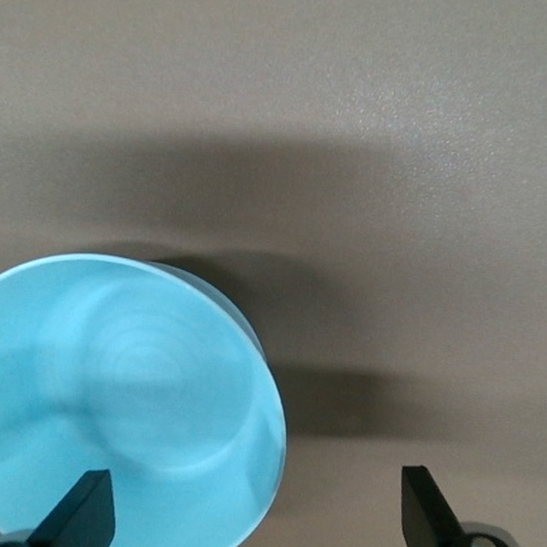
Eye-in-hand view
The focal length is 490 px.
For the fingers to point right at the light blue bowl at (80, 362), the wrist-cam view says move up.
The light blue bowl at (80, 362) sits 20.1 centimetres from the camera.
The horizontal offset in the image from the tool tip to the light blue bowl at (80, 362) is 7.5 centimetres to the left.
